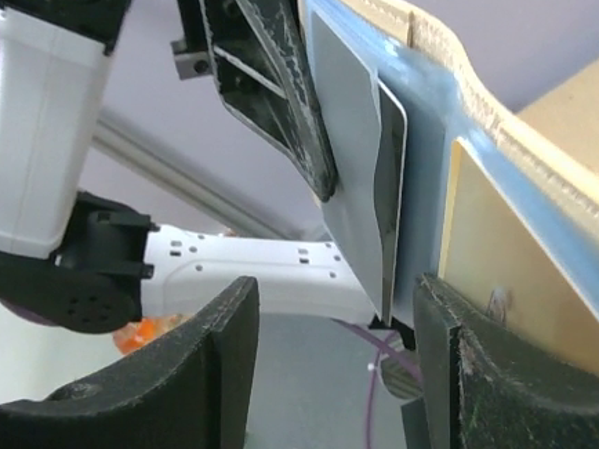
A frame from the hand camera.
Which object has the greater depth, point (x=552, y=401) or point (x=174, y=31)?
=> Point (x=174, y=31)
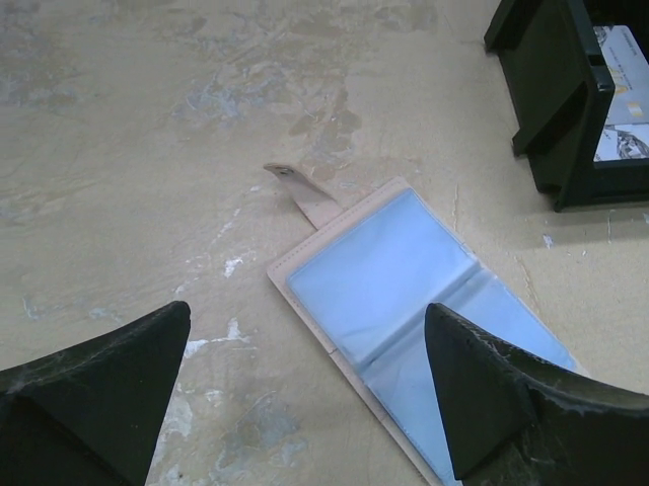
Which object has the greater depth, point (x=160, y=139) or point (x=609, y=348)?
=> Point (x=160, y=139)
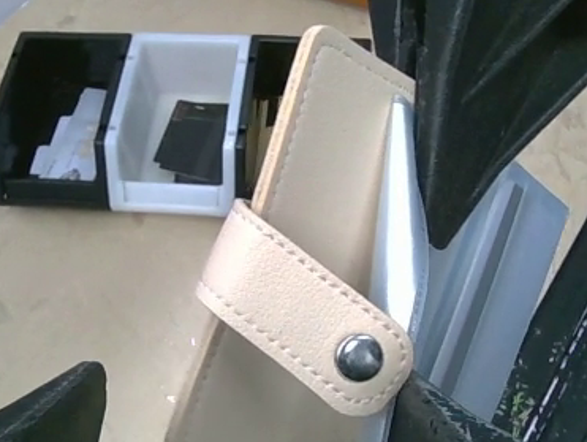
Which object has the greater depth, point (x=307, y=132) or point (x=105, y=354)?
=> Point (x=105, y=354)
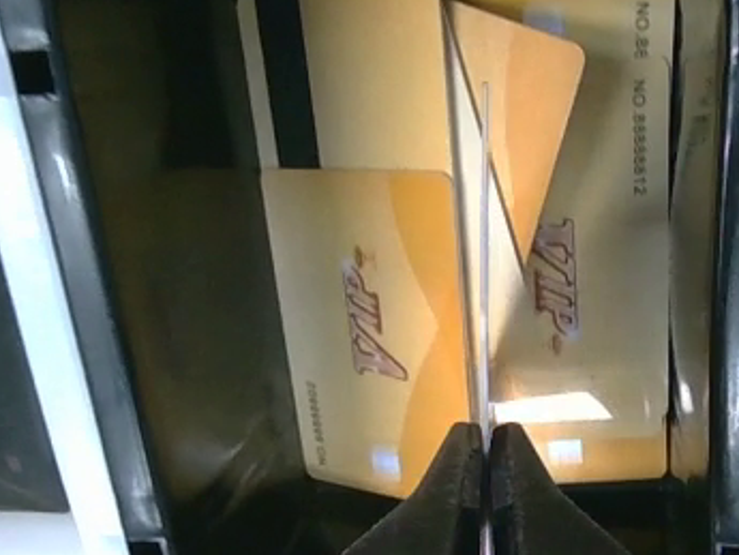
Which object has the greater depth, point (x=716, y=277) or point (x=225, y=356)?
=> Point (x=225, y=356)
